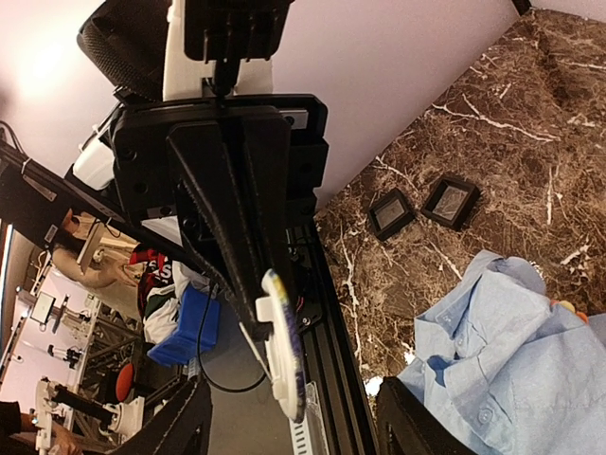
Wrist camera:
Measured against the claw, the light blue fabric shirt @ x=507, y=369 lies right.
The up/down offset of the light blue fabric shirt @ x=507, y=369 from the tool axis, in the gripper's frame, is 8.3cm down.
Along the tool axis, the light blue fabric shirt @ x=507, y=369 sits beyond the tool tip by 6.0cm.
